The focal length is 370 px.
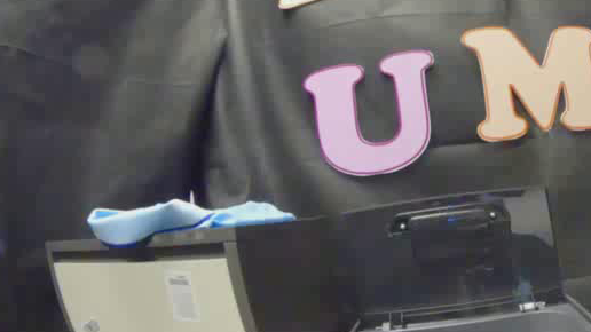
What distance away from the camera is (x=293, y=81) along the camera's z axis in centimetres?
94.3

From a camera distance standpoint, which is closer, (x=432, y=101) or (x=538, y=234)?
(x=538, y=234)

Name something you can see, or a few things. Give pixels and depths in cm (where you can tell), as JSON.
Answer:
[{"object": "washing machine lid", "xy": [450, 246], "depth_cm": 55.8}, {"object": "cabinet", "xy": [158, 323]}, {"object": "clothes", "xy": [184, 220], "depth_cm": 41.1}]

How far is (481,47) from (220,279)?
745 mm

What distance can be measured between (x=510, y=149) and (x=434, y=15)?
0.428 m

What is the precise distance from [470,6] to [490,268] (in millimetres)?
715

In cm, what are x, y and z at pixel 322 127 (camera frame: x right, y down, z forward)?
(6.1, -10.2, 88.8)

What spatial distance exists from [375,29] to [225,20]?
0.474 meters

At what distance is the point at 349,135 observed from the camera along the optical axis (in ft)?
2.805

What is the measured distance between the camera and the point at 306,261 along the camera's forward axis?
0.500 m

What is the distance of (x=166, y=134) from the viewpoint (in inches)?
34.54

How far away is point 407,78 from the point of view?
31.70 inches

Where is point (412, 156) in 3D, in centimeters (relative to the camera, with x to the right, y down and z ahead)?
(25.2, -2.5, 78.3)

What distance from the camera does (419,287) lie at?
1.889 feet

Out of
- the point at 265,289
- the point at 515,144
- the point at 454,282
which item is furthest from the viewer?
the point at 515,144

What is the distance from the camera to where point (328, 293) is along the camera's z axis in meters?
0.535

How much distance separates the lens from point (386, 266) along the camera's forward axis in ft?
1.957

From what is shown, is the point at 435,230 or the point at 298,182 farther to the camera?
the point at 298,182
